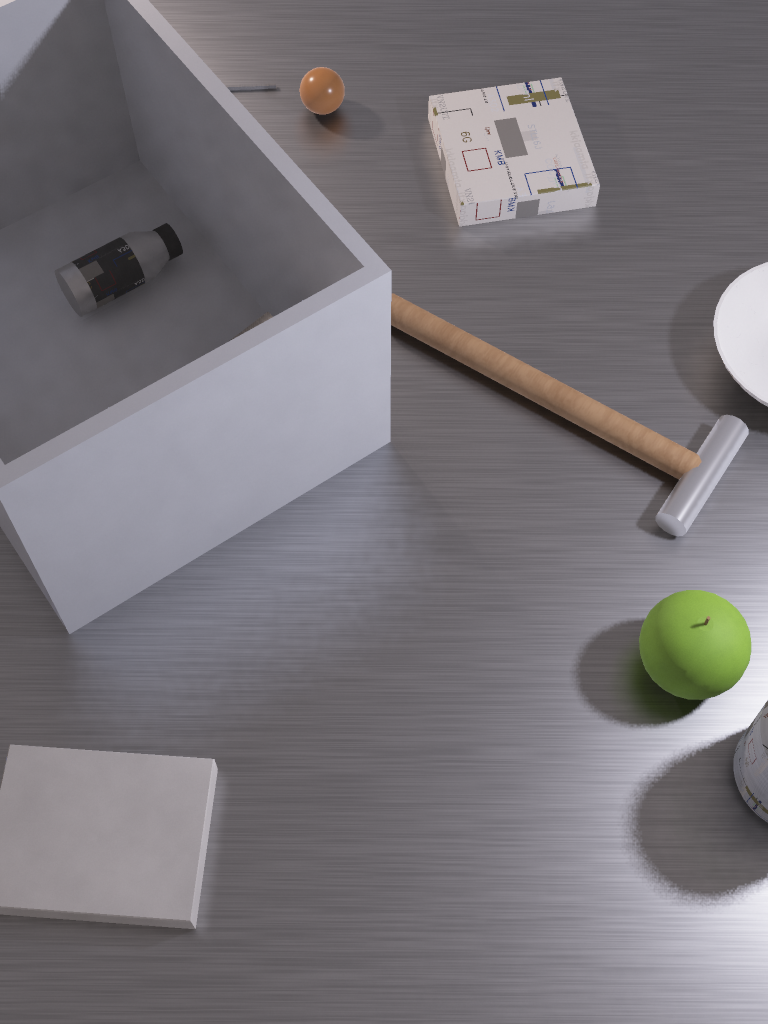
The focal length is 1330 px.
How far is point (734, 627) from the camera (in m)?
0.941
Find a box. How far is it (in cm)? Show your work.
Pixel: (104, 835)
Edges: (98, 921), (110, 752)
Span in the image = sqrt((110 - 98)^2 + (921 - 752)^2) = 169 px
True span ≈ 11.5 cm
Distance from the camera = focal length * true span / span in the image = 1330 * 11.5 / 169 = 90.5 cm
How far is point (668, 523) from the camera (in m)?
1.044
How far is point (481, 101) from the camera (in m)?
1.244
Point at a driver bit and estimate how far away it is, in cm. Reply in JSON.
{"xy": [251, 87], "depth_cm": 128.8}
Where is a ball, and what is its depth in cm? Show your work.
Pixel: (322, 90)
Edges: (322, 67), (322, 114)
Span in the image = 114 - 67 = 47 px
True span ≈ 4.2 cm
Distance from the camera = focal length * true span / span in the image = 1330 * 4.2 / 47 = 118.9 cm
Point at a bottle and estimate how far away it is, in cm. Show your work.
Pixel: (117, 267)
Edges: (65, 295), (177, 236)
Span in the image = sqrt((177 - 65)^2 + (295 - 236)^2) = 127 px
True span ≈ 10.9 cm
Distance from the camera = focal length * true span / span in the image = 1330 * 10.9 / 127 = 114.1 cm
